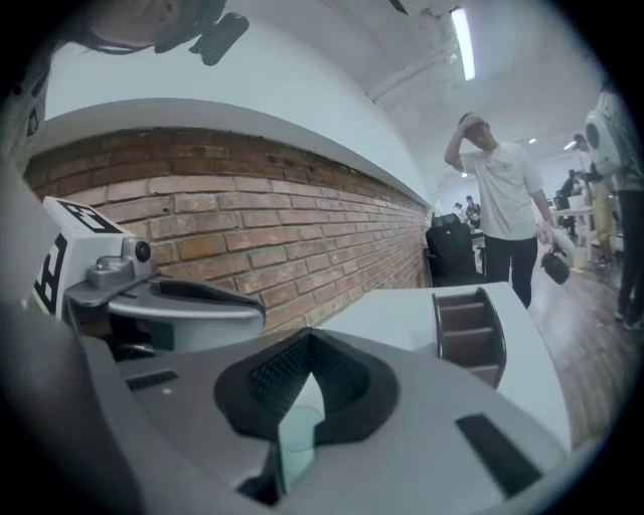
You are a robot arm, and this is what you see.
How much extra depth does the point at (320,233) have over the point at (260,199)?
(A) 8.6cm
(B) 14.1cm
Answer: (B)
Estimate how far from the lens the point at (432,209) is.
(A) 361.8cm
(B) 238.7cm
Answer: (B)
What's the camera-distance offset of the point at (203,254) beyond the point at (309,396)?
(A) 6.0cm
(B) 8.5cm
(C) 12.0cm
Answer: (B)
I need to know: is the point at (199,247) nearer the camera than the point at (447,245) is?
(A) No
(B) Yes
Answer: (B)
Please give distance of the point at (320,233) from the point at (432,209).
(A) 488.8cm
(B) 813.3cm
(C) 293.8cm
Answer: (C)
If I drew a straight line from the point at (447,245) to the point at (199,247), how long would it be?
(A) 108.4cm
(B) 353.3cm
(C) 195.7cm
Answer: (C)
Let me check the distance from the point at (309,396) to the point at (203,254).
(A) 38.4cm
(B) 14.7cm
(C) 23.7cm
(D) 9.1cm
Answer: (A)
